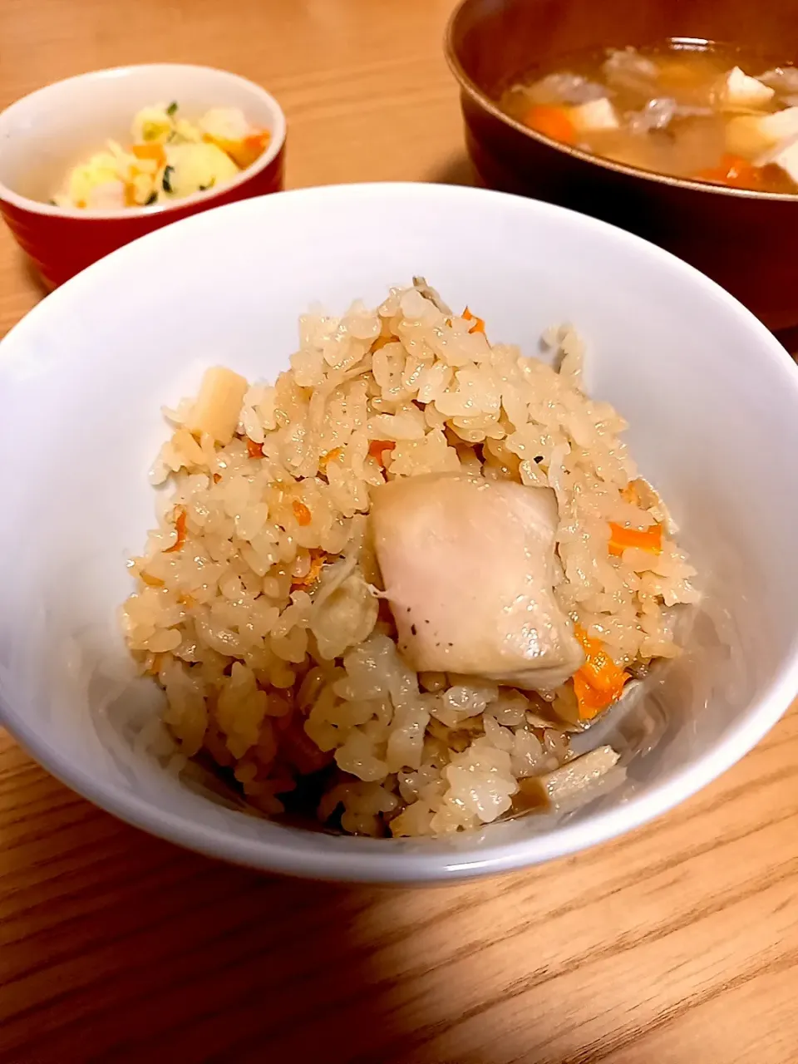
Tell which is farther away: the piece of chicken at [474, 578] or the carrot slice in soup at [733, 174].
carrot slice in soup
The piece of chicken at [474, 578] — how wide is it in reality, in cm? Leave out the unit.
3.0
